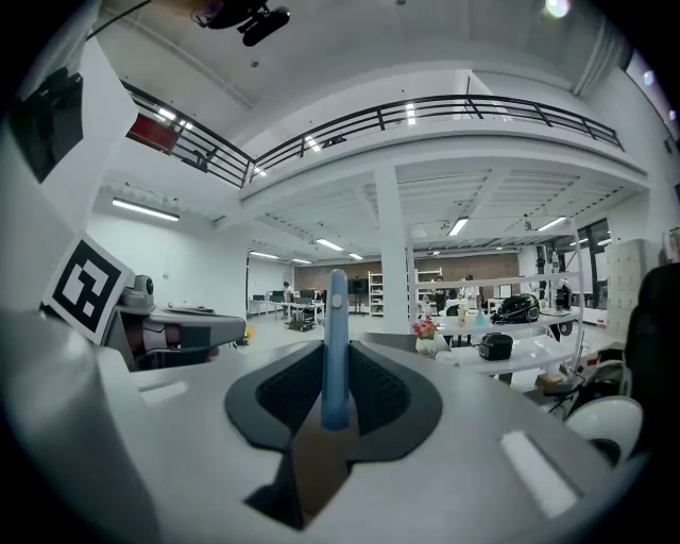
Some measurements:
[request] Which object, the surface at (261, 272) or the surface at (449, 147), has more distance to the camera? Tell me briefly.
[reply] It would be the surface at (261, 272).
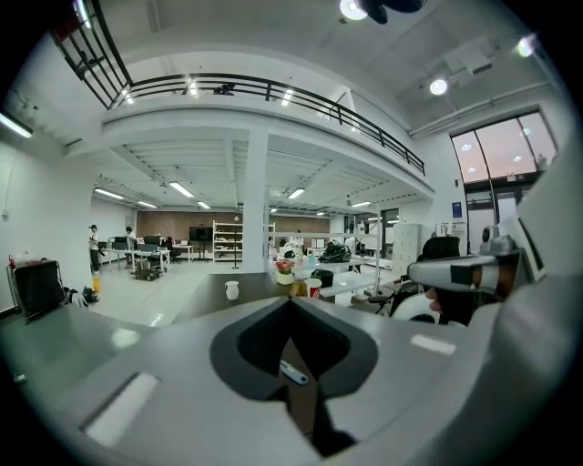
[request] Which object, the surface at (186, 296) or the surface at (205, 133), has more distance to the camera? Tell me briefly.
[reply] It would be the surface at (186, 296).
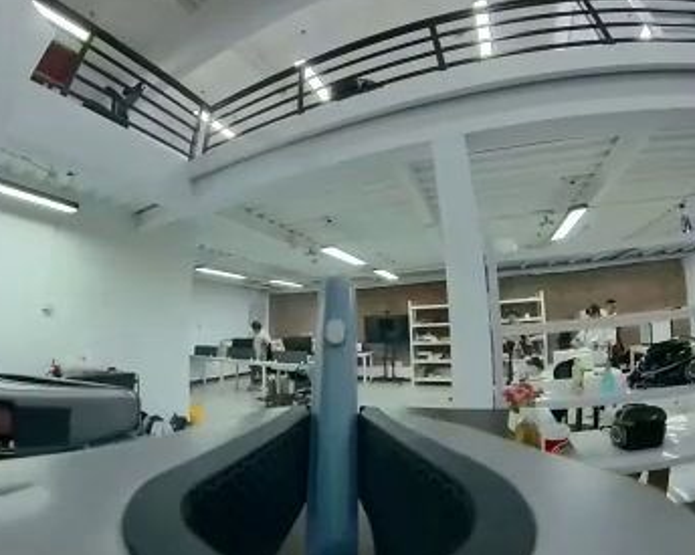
[request] Which object, the surface at (413, 37) or the surface at (580, 285), has more distance to the camera? Tell me briefly.
[reply] It would be the surface at (580, 285).
